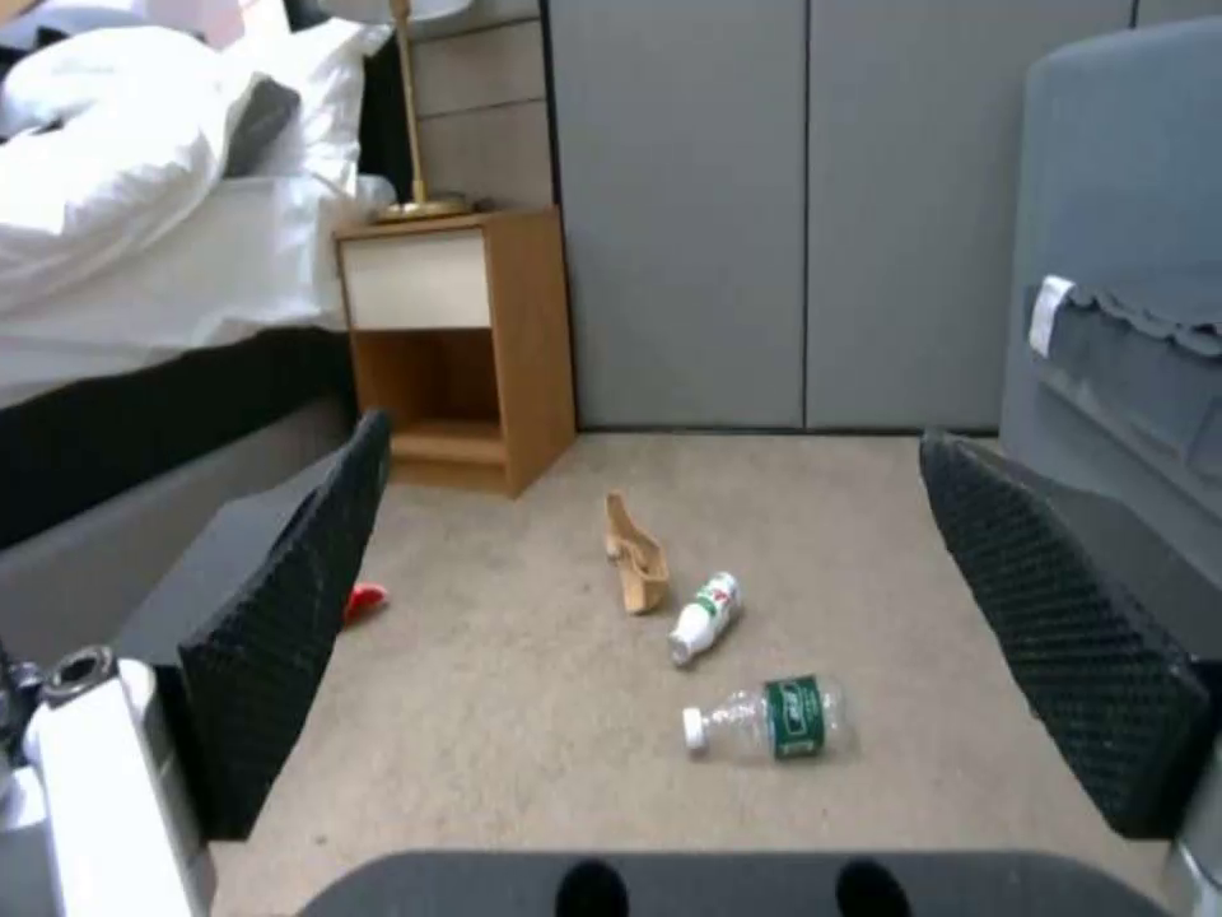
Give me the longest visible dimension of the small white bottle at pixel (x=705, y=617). 131 mm
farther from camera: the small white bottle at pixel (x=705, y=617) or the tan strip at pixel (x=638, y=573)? the tan strip
